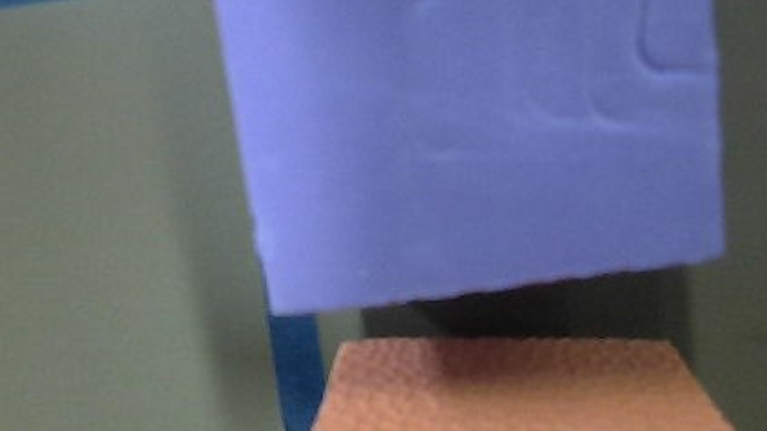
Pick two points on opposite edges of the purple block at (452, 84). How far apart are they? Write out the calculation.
Physical span: about 6.0 cm
Endpoints: (232, 99), (715, 67)
Apparent span = sqrt((715 - 232)^2 + (99 - 67)^2) = 484 px
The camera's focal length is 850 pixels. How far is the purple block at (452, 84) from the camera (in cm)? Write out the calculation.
Distance from the camera = focal length * physical span / apparent span = 850 * 6.0 / 484 = 10.5 cm
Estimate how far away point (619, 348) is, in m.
0.15
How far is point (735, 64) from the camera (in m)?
0.16
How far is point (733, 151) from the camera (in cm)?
16.2
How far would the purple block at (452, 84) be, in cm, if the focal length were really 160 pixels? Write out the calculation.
Distance from the camera = focal length * physical span / apparent span = 160 * 6.0 / 484 = 2.0 cm
